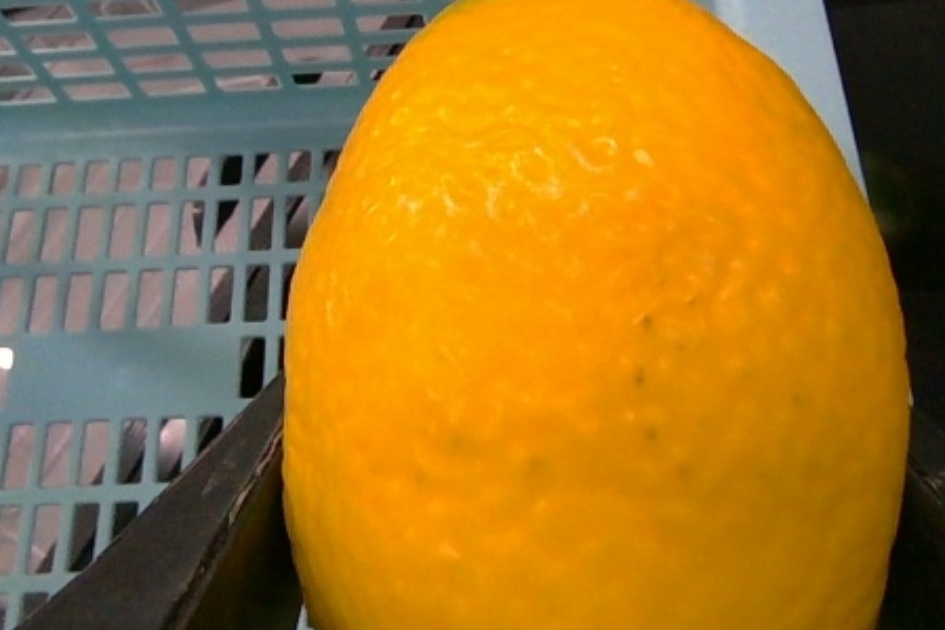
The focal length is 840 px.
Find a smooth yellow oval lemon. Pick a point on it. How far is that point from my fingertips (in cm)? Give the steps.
Where the fingertips would meet: pixel (562, 390), depth ≈ 10.0 cm
Smooth yellow oval lemon: pixel (590, 338), depth ≈ 6.2 cm
Forward = object depth - fingertip depth = 6.2 - 10.0 = -3.8 cm
Right of the fingertips ≈ -0.1 cm
Down from the fingertips ≈ -1.2 cm
Distance = √(forward² + right² + down²) = √((-3.8)² + (-0.1)² + (-1.2)²) = 4.0 cm
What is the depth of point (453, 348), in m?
0.063
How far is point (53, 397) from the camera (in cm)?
30.0
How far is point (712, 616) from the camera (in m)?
0.062
